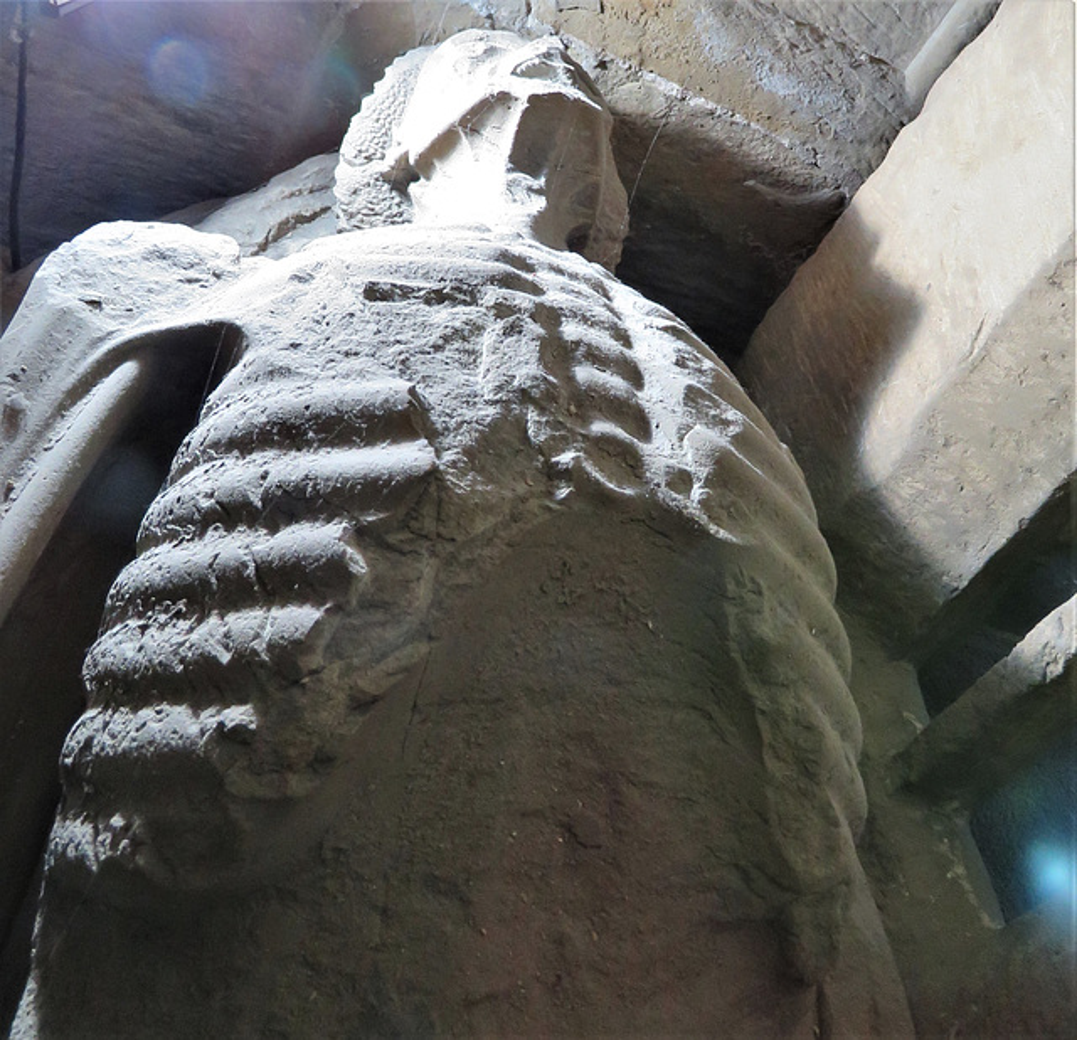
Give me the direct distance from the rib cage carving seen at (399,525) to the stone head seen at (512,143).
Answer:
distance from the rib cage carving seen at (399,525) to the stone head seen at (512,143) is roughly 78.3 cm
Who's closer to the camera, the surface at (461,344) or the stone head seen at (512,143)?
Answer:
The surface at (461,344) and the stone head seen at (512,143) differ in depth, and the closer of them is the surface at (461,344).
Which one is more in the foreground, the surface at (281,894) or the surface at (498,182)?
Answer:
In the depth comparison of the surface at (281,894) and the surface at (498,182), the closer one is the surface at (281,894).
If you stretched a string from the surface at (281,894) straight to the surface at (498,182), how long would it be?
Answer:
The distance of the surface at (281,894) from the surface at (498,182) is about 90.0 cm.
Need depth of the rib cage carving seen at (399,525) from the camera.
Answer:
Measured from the camera, the rib cage carving seen at (399,525) is 92.4 cm away.
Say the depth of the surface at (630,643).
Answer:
From where the picture was taken, the surface at (630,643) is about 100.7 cm away.
